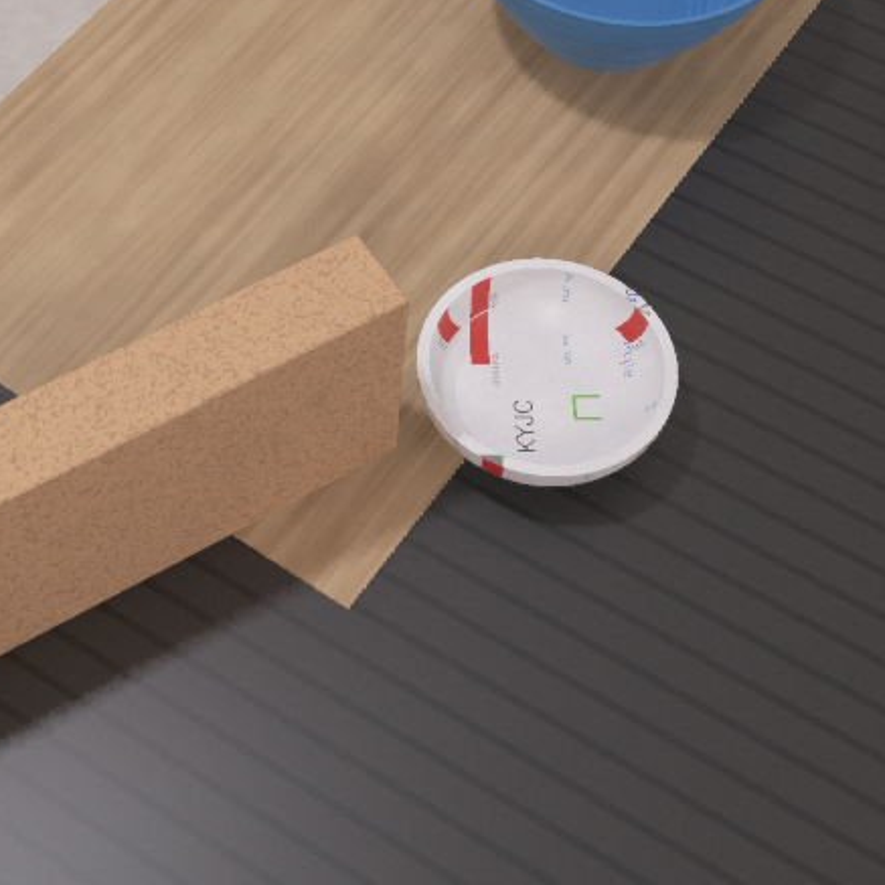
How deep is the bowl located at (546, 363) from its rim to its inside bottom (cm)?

2.1

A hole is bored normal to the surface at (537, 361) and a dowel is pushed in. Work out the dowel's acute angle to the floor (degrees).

90

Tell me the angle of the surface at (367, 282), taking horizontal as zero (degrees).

0

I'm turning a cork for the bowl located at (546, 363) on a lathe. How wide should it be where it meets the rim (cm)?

8.8

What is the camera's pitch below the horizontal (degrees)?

59

